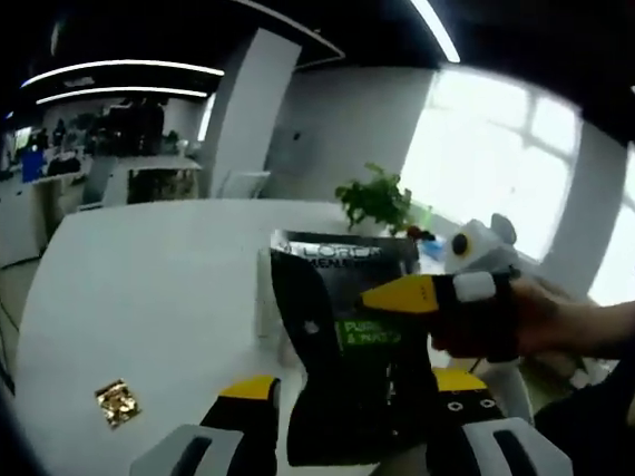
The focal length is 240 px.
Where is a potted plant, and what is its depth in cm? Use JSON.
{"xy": [378, 201], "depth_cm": 102.5}
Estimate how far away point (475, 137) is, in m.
1.94
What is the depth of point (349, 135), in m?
2.76
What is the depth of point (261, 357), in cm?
35.3
